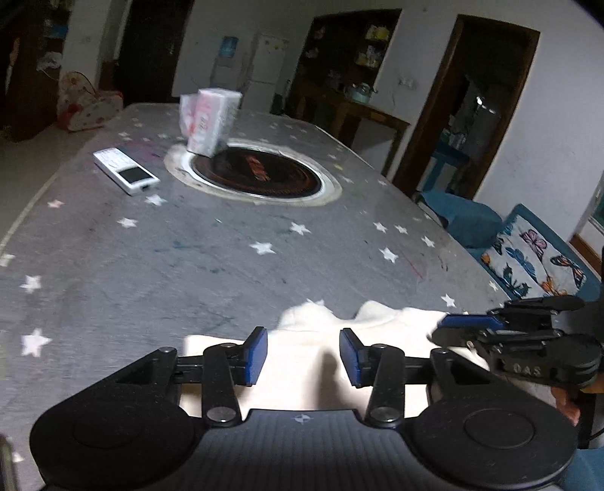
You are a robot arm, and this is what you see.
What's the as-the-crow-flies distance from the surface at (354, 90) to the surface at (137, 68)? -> 338.1 cm
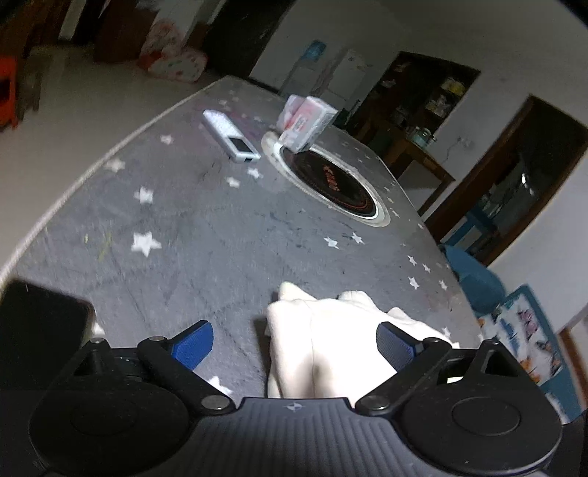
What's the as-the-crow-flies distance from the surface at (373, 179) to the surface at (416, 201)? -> 232.6 cm
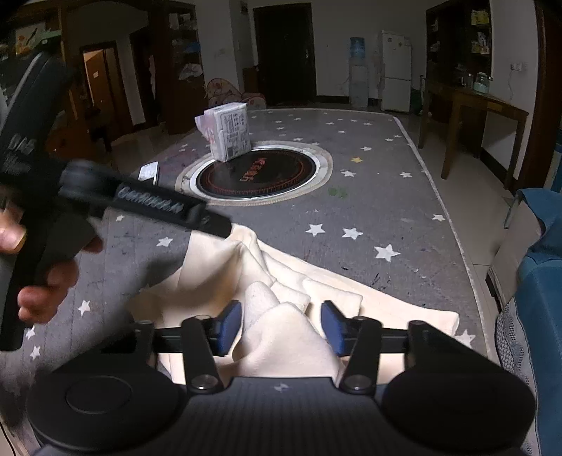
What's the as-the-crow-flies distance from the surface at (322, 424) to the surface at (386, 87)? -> 457.8 cm
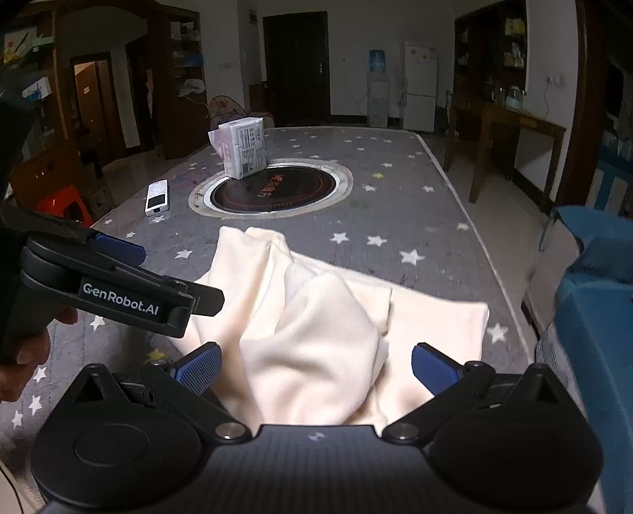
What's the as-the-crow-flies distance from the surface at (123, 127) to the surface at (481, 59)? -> 553.4 cm
